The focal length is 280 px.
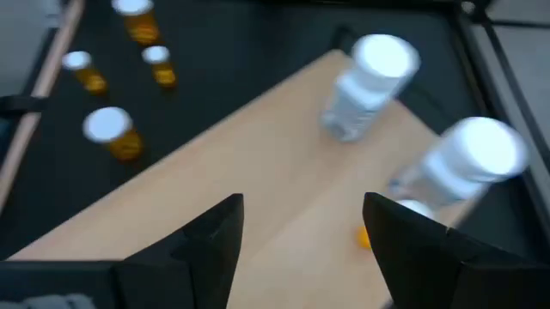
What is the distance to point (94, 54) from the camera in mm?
447

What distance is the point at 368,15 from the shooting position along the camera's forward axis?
0.54m

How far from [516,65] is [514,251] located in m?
1.87

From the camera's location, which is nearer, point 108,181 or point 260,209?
point 260,209

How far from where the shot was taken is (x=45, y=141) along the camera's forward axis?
37.9 centimetres

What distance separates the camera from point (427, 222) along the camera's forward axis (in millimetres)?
77

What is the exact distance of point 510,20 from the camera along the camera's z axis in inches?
72.46

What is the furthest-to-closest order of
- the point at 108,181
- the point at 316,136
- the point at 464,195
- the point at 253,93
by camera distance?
the point at 253,93 > the point at 108,181 > the point at 316,136 > the point at 464,195

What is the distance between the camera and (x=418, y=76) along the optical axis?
0.49m

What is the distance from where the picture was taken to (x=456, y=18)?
54.6cm

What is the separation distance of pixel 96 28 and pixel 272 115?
16.20 inches

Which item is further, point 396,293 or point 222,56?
point 222,56

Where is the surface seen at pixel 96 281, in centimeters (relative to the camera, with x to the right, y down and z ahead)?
(-2.3, 1.6, 3.5)

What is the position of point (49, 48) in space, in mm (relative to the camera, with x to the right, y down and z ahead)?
(-367, -173, 445)

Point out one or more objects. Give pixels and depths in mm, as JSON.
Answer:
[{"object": "shelf", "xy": [258, 163], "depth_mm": 236}]

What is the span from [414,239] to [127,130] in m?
0.34

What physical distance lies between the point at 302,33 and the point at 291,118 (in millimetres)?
316

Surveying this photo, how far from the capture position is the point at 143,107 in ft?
1.36
